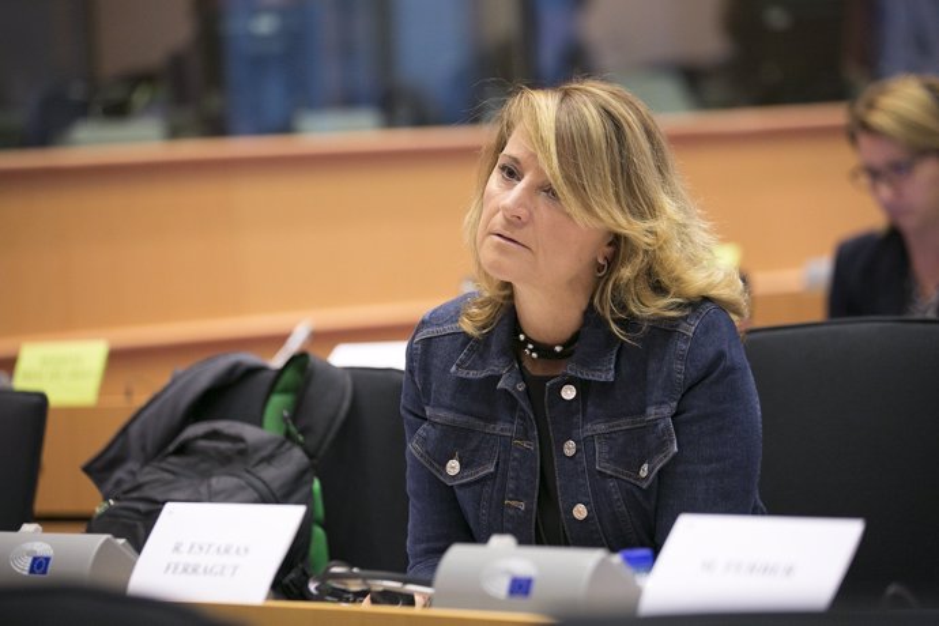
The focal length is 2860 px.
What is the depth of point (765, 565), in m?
2.98
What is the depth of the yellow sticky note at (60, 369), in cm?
665.6
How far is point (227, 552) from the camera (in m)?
3.60
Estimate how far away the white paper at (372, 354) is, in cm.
596.5
